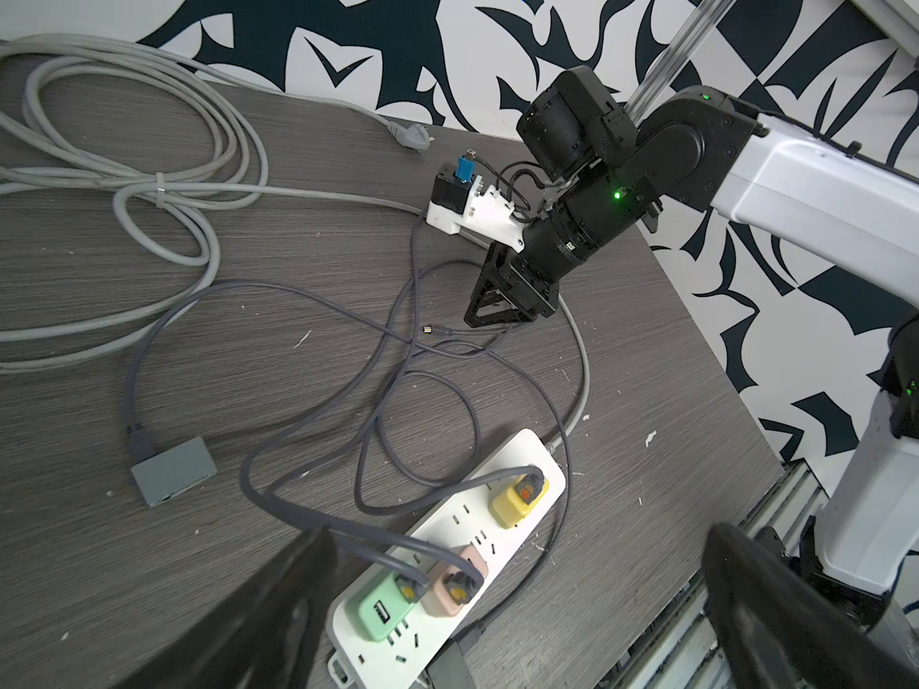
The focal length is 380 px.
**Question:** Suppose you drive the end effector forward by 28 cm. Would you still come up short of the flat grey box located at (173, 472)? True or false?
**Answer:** false

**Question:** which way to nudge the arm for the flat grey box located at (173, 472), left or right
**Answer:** Left for the flat grey box located at (173, 472).

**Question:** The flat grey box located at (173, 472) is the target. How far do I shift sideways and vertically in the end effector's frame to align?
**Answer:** Move 23.5 cm left and 11.3 cm down.

